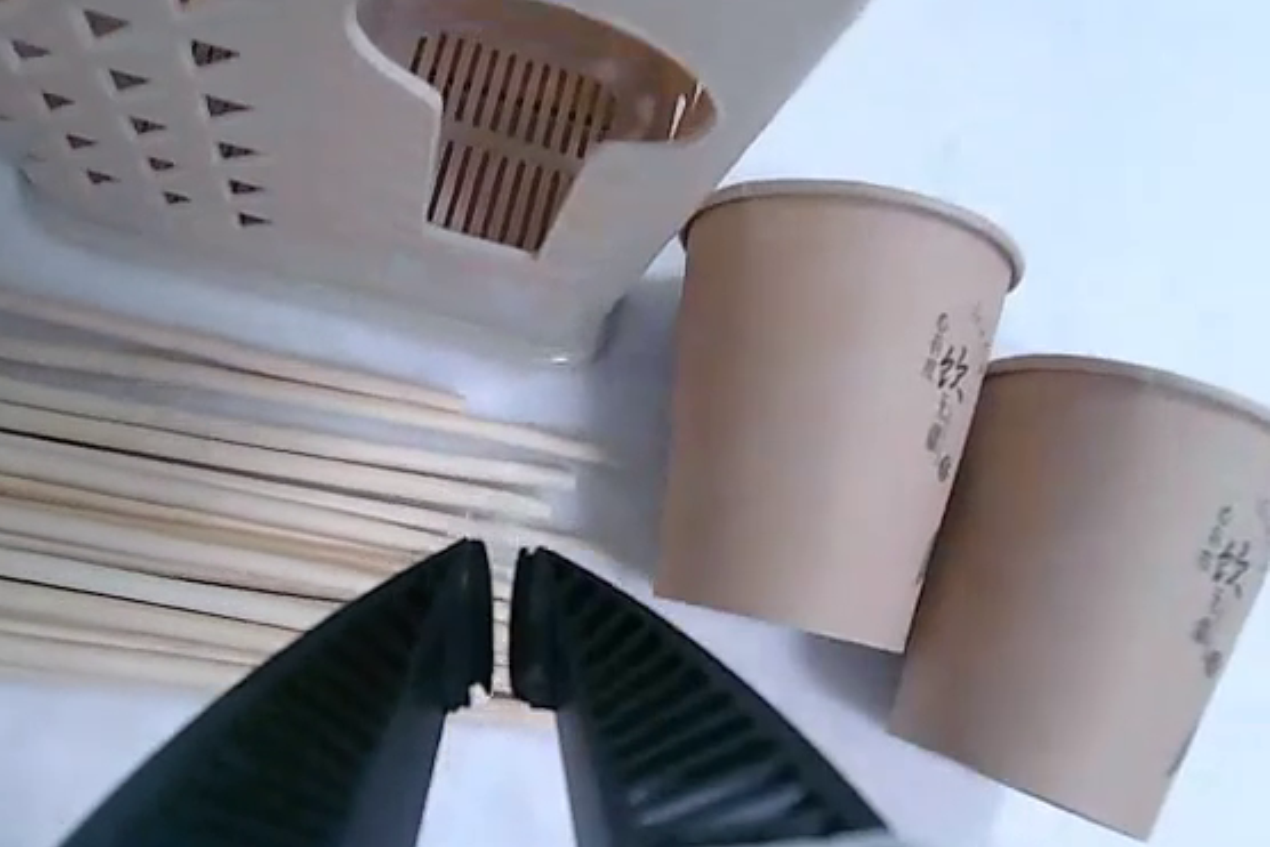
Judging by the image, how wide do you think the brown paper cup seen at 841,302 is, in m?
0.058 m

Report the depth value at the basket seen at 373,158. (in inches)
6.9 in

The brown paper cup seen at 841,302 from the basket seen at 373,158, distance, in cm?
9.1 cm

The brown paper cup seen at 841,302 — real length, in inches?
3.3 in

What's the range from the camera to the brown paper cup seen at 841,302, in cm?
19.8 cm

